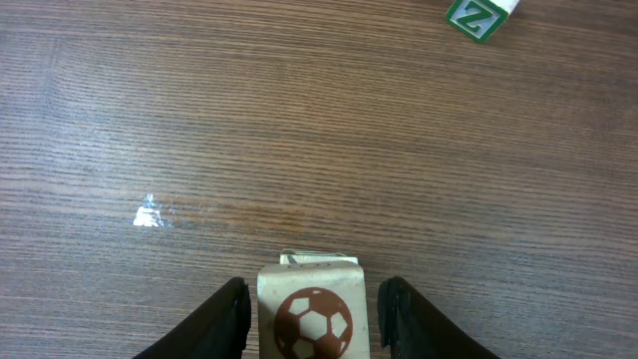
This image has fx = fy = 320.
Q1. Test item: indicate whether the green-faced cube located at (477, 16) is located left or right of the gripper.
A1. Right

Q2. How far is the green-faced cube located at (477, 16) in front of your fingers, counting only the direction they point? [inches]
A2. 5.7 inches

Q3. What's the left/right, up/down, in/out move that gets the jaws onto the pale wooden cube located at (311, 293)? [inches]
A3. Left: 0.1 inches / up: 0.1 inches / back: 0.1 inches

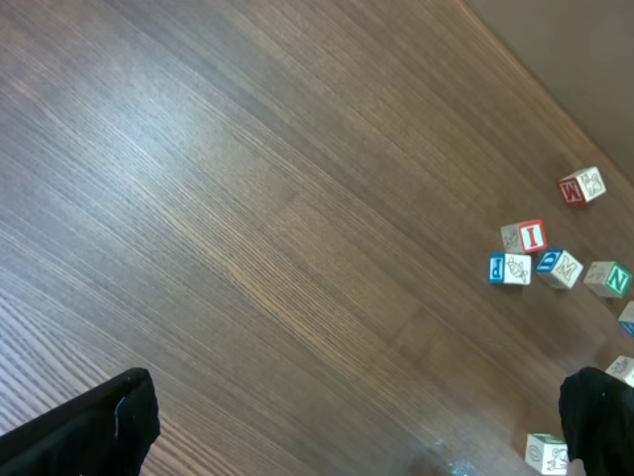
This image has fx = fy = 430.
Q4. Test item: indicate whether the top cube located at (581, 185) is located left or right of the gripper.
A4. Right

Q5. How far is the green-faced cube located at (608, 279) in front of your fingers, counting only the direction they point? [inches]
A5. 12.8 inches

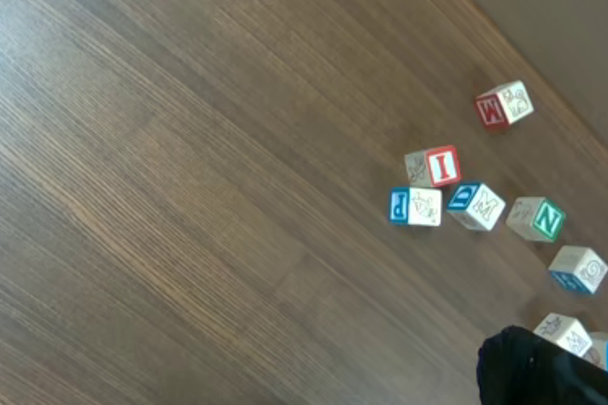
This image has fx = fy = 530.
Q6. Test item: indicate whether the green-faced cube located at (537, 217) is located left or right of the gripper.
A6. Right

Q7. How far is the top cube located at (504, 108) in front of your fingers, counting only the direction they point? [inches]
A7. 14.4 inches

